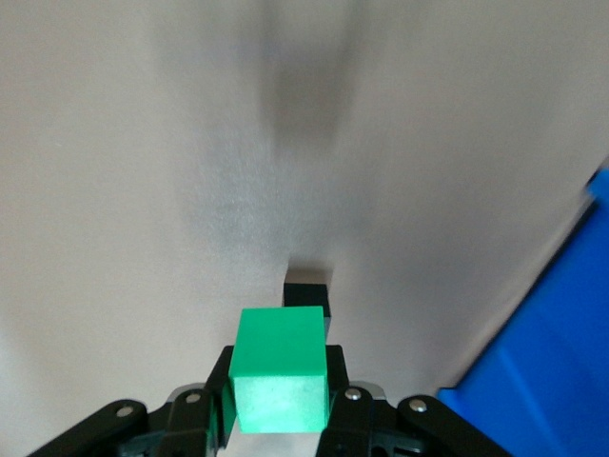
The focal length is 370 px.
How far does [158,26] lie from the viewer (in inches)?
7.32

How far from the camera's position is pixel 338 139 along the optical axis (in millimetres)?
228

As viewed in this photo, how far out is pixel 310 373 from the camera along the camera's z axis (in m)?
0.128

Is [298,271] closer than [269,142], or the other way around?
[269,142]

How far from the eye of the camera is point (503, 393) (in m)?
0.332

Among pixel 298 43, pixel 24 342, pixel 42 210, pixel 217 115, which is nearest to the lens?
pixel 298 43

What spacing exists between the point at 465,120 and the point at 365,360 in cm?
24.8

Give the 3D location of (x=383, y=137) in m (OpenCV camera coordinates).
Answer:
(0.047, -0.057, 0.229)

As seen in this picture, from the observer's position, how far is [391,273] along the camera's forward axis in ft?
0.980

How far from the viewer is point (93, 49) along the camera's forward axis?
0.627 ft

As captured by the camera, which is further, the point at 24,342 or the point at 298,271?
the point at 24,342

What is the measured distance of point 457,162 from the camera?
0.242m

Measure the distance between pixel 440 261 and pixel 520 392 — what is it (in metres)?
0.139

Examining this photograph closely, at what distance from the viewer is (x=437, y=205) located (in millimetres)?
261

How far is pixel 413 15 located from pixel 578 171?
0.163 meters

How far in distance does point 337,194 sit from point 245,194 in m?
0.062

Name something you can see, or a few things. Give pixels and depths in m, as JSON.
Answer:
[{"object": "green cube", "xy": [280, 367], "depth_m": 0.130}, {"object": "black cube", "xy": [308, 294], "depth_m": 0.285}]

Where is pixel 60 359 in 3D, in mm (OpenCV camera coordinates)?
(-229, 120, 339)
